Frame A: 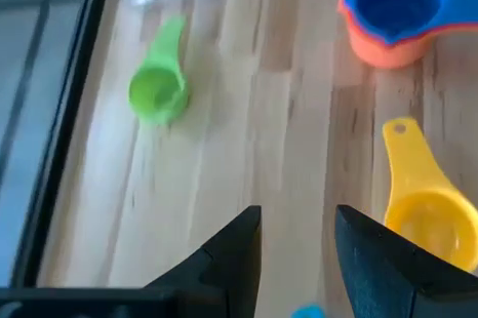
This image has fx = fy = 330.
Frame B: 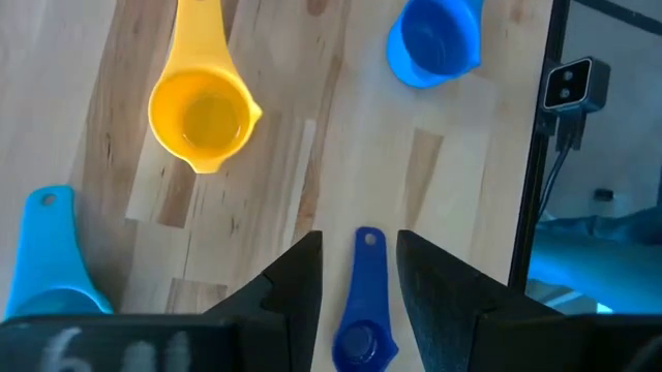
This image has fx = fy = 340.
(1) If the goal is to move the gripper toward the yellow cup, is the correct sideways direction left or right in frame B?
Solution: left
